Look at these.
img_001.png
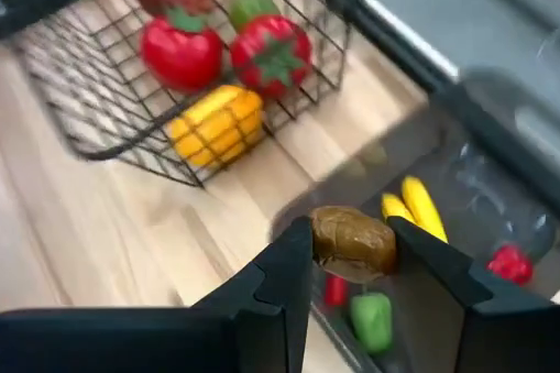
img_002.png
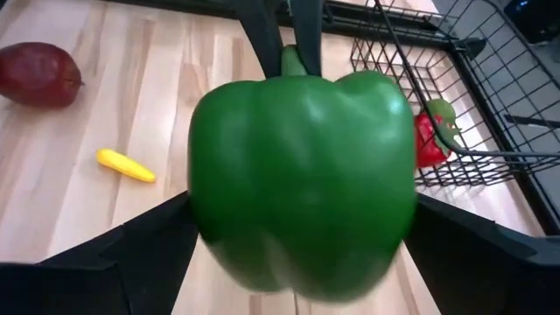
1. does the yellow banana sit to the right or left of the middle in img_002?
left
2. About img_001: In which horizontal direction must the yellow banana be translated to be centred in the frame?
left
